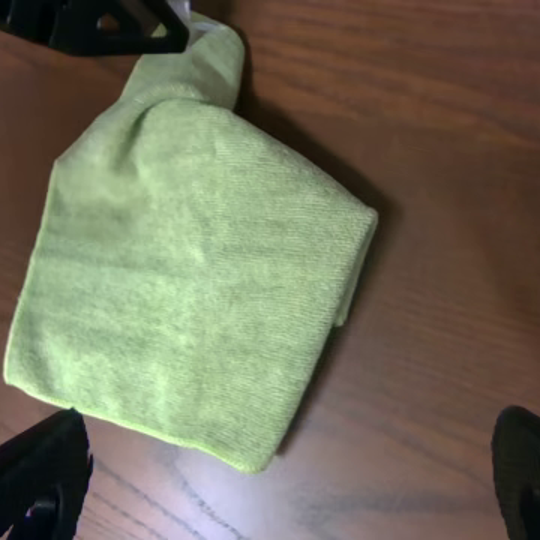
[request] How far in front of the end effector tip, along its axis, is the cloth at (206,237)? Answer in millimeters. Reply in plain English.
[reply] The forward offset of the cloth at (206,237) from the gripper's fingertips along the approach axis is 195 mm.
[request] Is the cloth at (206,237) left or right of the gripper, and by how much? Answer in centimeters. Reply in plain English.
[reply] The lateral move that lines the hand up with the cloth at (206,237) is 4.7 cm left.
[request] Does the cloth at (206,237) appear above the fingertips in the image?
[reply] Yes.
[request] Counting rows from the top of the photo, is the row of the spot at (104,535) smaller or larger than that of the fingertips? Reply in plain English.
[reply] The row number is larger for the spot at (104,535).
